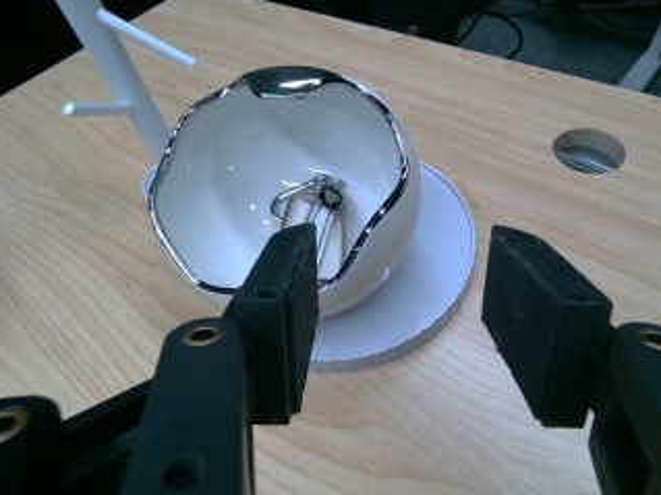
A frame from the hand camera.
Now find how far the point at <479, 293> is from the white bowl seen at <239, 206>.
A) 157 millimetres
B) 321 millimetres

A

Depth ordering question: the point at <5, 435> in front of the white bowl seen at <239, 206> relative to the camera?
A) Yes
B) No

A

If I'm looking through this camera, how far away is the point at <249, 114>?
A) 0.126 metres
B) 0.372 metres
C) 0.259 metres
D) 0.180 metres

C

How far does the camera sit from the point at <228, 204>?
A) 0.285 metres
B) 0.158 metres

A

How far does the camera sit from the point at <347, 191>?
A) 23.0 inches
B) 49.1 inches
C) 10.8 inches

C

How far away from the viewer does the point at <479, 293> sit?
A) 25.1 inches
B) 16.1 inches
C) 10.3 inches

C

